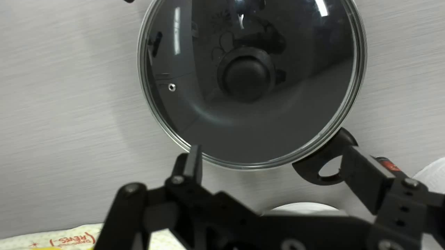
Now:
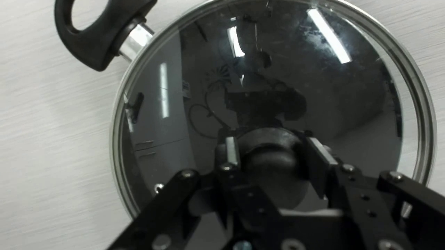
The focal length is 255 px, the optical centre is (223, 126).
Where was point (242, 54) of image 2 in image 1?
out of view
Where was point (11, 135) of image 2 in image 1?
[53, 61]
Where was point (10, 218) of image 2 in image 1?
[56, 129]
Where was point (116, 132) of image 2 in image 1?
[142, 61]
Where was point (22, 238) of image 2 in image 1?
[65, 145]
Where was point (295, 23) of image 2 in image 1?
out of view
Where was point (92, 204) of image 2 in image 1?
[119, 121]
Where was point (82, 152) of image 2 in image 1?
[111, 78]
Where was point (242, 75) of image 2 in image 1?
[242, 15]
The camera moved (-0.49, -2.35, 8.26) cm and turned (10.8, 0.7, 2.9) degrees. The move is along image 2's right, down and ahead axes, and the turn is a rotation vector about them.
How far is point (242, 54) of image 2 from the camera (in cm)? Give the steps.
Same point in image 1: out of view, so can't triangulate
Depth by eye ~ 21.6 cm
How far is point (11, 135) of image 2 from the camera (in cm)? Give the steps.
Same point in image 1: (53, 61)
Lens distortion: small
Without the rotation = (53, 61) rotated by (-10.8, -0.7, -2.9) degrees = (51, 119)
Parallax in x = 51 - 11 = 40 px
Pixels from centre = 51 - 223 = -172 px
Depth = (focal length * move right - pixels from centre * move ahead) / parallax = (255 * (-0.49) - (-172) * 8.26) / 40 = (-124.95 - (-1420.72)) / 40 = 1295.77 / 40 = 32.4 cm
